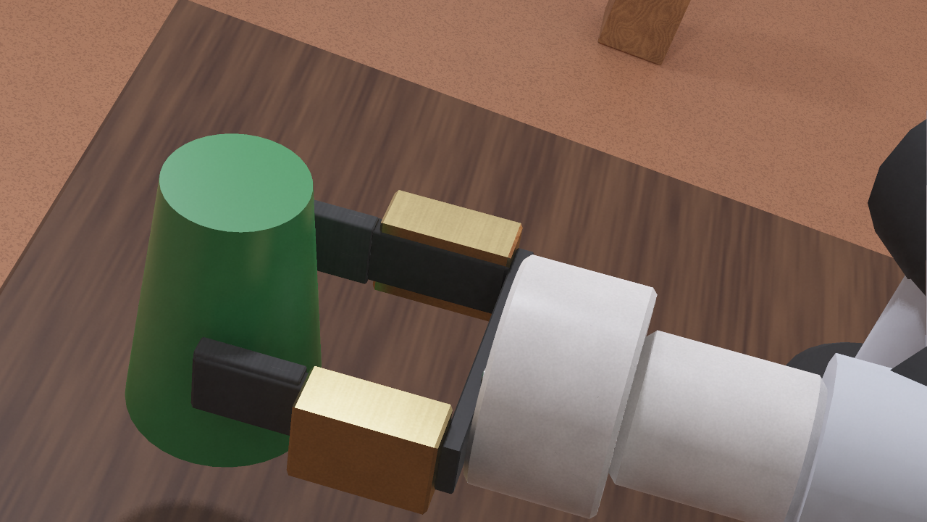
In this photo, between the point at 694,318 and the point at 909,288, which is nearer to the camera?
the point at 909,288

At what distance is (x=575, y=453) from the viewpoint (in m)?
0.534

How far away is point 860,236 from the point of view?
2.068 metres

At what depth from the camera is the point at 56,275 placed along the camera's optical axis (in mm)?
724

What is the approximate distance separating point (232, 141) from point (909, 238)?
0.276 meters

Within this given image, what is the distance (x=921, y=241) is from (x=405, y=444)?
0.256 meters

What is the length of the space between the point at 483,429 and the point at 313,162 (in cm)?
31.7

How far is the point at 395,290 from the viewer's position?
609 millimetres

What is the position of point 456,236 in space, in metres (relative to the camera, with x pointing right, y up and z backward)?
(-0.002, 0.008, -0.592)

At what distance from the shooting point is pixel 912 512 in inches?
20.65

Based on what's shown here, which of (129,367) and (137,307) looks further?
(137,307)

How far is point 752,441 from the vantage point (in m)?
0.537

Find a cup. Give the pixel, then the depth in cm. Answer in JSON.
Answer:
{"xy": [223, 288], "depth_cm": 54.5}

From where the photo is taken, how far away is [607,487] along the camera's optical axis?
2.393ft

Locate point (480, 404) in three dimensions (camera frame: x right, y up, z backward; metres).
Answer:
(0.005, -0.042, -0.535)

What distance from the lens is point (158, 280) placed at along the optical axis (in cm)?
55.6

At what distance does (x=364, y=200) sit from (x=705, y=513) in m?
0.210

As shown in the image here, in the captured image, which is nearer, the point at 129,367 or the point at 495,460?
the point at 495,460
